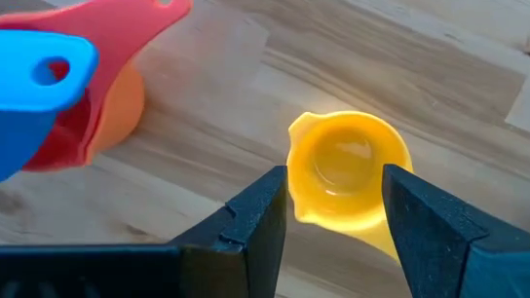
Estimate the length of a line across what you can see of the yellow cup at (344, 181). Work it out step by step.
True size ≈ 7.2 cm
Opposite edges: (336, 231), (357, 112)
Size in pixels = √((357 - 336)² + (231 - 112)²) = 121 px
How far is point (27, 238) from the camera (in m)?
0.24
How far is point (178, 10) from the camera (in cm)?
16.6
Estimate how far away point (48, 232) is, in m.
0.24
